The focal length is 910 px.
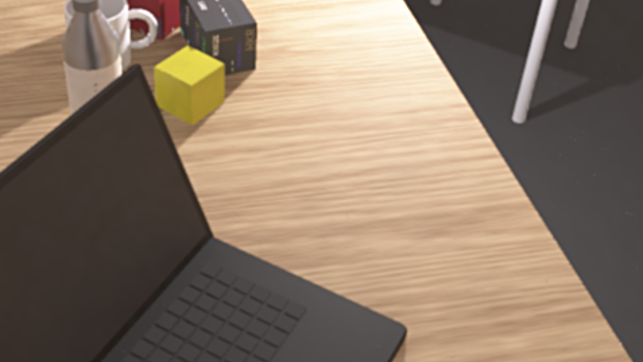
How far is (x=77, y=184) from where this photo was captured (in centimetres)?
77.7

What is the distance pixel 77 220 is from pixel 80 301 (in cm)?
7.1

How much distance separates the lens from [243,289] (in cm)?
88.3

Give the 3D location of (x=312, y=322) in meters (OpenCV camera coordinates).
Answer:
(-0.010, 0.131, 0.862)

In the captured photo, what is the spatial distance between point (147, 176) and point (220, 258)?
0.120 metres

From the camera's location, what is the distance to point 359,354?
2.754ft

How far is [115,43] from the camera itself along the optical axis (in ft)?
3.180

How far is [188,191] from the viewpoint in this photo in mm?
899

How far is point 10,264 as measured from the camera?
719 millimetres

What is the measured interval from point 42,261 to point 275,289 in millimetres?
238

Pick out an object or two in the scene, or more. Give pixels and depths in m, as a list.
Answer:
- laptop [121,318]: 0.827 m
- cube [189,85]: 1.045 m

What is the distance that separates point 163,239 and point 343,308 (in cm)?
18.3

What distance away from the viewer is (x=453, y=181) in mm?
1043

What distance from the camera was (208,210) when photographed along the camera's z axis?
97.9 centimetres

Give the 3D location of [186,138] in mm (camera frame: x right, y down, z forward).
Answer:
(-159, -50, 1065)
